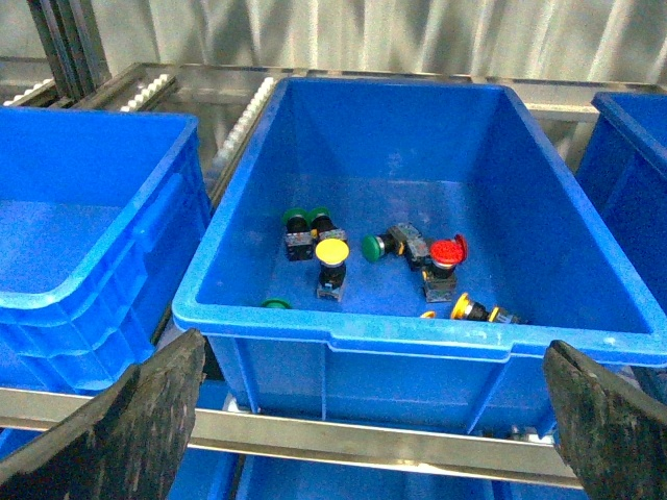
Q: How far from the camera would you say the buttons at (445,251) is? [meters]
A: The buttons at (445,251) has a depth from the camera of 0.522 meters.
Q: Does the buttons at (445,251) lie left or right of the jaws?
A: Relative to the end effector, the buttons at (445,251) falls on the right.
